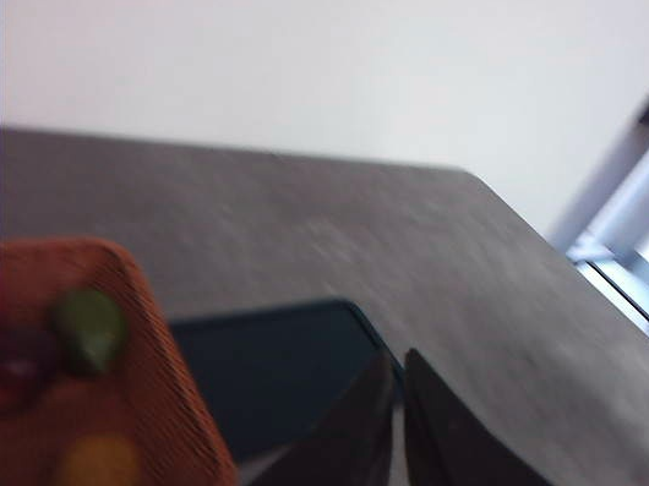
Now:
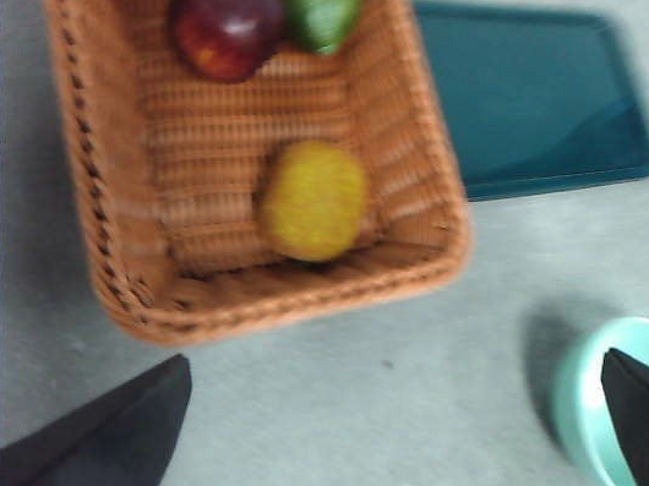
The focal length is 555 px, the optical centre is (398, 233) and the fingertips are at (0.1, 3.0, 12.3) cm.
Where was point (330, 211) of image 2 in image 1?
[103, 485]
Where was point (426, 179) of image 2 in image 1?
[191, 442]
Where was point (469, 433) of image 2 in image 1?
out of view
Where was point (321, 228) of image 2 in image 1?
out of view
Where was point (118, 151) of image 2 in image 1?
out of view
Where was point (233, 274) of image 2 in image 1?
out of view
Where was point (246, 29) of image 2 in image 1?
[26, 366]
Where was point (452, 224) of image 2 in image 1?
[214, 468]
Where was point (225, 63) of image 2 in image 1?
[6, 395]
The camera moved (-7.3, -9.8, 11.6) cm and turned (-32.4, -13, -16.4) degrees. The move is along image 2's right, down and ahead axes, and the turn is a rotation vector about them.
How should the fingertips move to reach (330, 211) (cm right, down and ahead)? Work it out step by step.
In image 1: (103, 485)
Lens distortion: small
With the camera's turn undone = (103, 485) rotated by (32.4, 13, 16.4) degrees = (252, 87)
Shift in y = 87 − 211 = -124 px
Pixels from centre = 87 − 233 = -146 px
Depth = (focal length × move down − pixels from centre × move ahead) / shift = (555 × (-9.8) − (-146) × 11.6) / (-124) = (-5439 − (-1693.6)) / (-124) = -3745.4 / (-124) = 30.2 cm
Right of the camera = (x − centre x) × depth / focal length = (330 − 398) × 30.2 / 555 = -3.7 cm
Down from the camera = (y − centre y) × depth / focal length = (211 − 233) × 30.2 / 555 = -1.2 cm
Offset = (right, down, depth) − fingertips = (-3.7, -1.2, 30.2) − (0.1, 3.0, 12.3) = (-3.8, -4.2, 17.9) cm
Is that point where the fingertips would close? no
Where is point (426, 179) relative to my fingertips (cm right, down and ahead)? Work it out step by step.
In image 1: (191, 442)
Lens distortion: small
With the camera's turn undone = (191, 442) rotated by (32.4, 13, 16.4) degrees = (327, 73)
Shift in y = 73 − 179 = -106 px
Pixels from centre = 73 − 233 = -160 px
Depth = (focal length × move down − pixels from centre × move ahead) / shift = (555 × (-9.8) − (-160) × 11.6) / (-106) = (-5439 − (-1856)) / (-106) = -3583 / (-106) = 33.8 cm
Right of the camera = (x − centre x) × depth / focal length = (426 − 398) × 33.8 / 555 = 1.7 cm
Down from the camera = (y − centre y) × depth / focal length = (179 − 233) × 33.8 / 555 = -3.3 cm
Offset = (right, down, depth) − fingertips = (1.7, -3.3, 33.8) − (0.1, 3.0, 12.3) = (1.6, -6.3, 21.5) cm
Is that point where the fingertips would close? no
